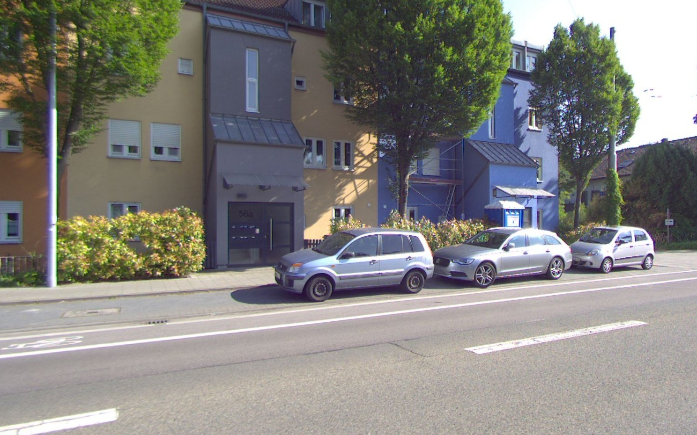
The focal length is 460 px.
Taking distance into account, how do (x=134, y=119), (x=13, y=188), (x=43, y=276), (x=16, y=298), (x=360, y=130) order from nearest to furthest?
(x=16, y=298), (x=43, y=276), (x=13, y=188), (x=134, y=119), (x=360, y=130)

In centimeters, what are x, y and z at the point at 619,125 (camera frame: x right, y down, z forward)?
(1337, -436, 2160)

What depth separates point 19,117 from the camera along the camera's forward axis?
50.1 ft

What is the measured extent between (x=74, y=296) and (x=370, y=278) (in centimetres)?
634

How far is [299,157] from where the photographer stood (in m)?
16.2

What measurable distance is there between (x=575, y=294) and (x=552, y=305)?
1484 mm

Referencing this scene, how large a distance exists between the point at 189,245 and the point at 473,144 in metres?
13.0

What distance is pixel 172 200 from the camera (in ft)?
55.8

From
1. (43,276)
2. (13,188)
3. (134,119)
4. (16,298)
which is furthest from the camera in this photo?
(134,119)

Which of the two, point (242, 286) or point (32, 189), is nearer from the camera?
point (242, 286)

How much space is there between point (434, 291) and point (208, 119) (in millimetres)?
9684

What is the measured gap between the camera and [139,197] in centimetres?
1662

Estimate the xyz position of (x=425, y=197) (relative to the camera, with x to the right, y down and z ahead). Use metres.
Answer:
(3.62, -0.91, 21.31)

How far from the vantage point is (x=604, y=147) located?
2184 centimetres

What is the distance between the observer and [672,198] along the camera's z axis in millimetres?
27458

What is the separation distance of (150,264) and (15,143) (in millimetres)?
5989

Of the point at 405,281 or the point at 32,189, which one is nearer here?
the point at 405,281

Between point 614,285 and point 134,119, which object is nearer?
point 614,285

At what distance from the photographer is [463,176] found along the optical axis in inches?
829

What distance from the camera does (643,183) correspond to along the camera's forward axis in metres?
29.0

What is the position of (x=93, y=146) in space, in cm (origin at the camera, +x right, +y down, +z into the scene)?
(-833, -225, 1606)

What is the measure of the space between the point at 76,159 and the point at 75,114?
2878 millimetres

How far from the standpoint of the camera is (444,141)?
21787 mm
